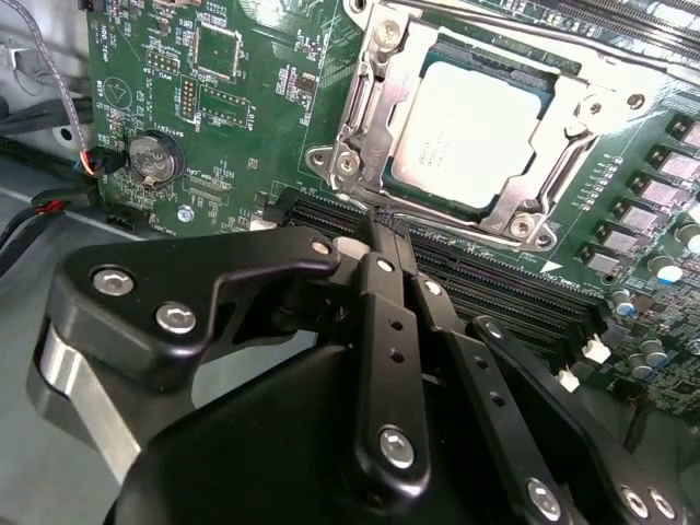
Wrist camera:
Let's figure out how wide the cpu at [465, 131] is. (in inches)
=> 1.7 inches
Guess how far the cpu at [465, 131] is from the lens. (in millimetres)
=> 145 millimetres
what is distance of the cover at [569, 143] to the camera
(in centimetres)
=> 14.3 centimetres
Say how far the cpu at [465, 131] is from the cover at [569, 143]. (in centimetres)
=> 3.5 centimetres
